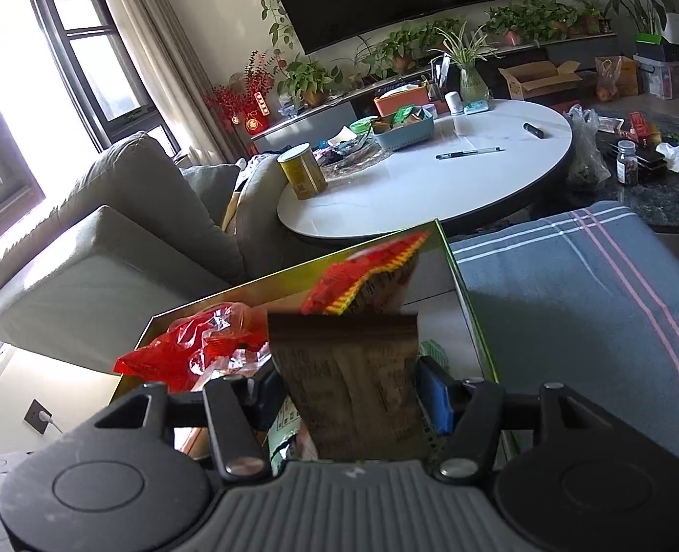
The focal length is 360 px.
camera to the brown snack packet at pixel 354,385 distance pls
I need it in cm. The camera sees the brown snack packet at pixel 354,385 at a depth of 12.0cm.
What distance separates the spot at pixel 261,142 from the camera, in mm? In camera coordinates, the spot at pixel 261,142 has a depth of 2101mm.
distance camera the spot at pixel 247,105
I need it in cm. The range from the camera to the spot at pixel 247,105 is 202.1cm.
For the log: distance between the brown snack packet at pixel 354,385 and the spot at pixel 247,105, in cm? A straight line from the brown snack packet at pixel 354,385 to the spot at pixel 247,105 would be 226.6cm long.
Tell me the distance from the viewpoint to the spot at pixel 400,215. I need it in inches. The spot at pixel 400,215 appears at a camera distance of 23.4in.
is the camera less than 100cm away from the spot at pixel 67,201 Yes
